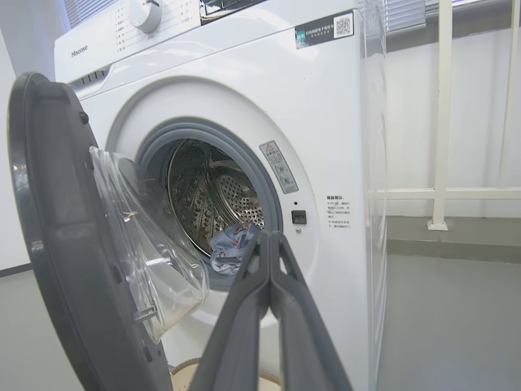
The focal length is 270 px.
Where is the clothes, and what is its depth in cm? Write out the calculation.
Pixel: (231, 247)
Endpoints: (215, 271), (243, 223)
Size in the image = sqrt((243 - 215)^2 + (271 - 223)^2) = 56 px
Real size: about 11.5 cm
Depth = focal length * real size / size in the image = 270 * 11.5 / 56 = 55.4 cm
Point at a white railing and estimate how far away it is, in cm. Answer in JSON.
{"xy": [443, 163], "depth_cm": 90.6}
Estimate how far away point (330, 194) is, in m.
0.343
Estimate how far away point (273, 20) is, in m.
0.312
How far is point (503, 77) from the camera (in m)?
0.842
